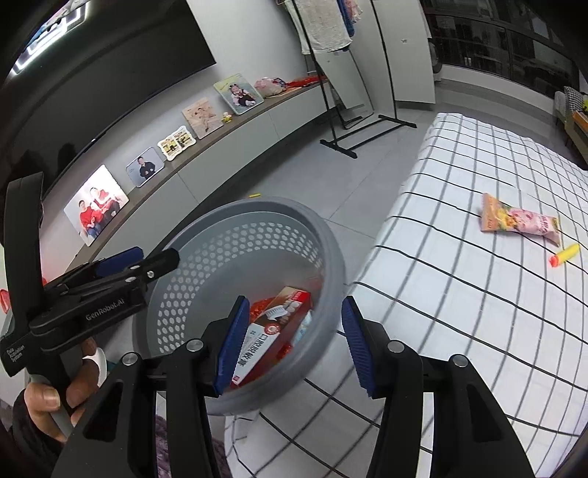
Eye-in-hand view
| lens-to-point (x=222, y=219) distance | 318 mm |
| point (x=308, y=384) range from camera | 153 mm |
| lens-to-point (x=298, y=193) distance | 1065 mm |
| 3D dist point (x=308, y=384) to point (x=298, y=193) | 988 mm |
| distance camera to point (x=413, y=105) | 1454 mm |
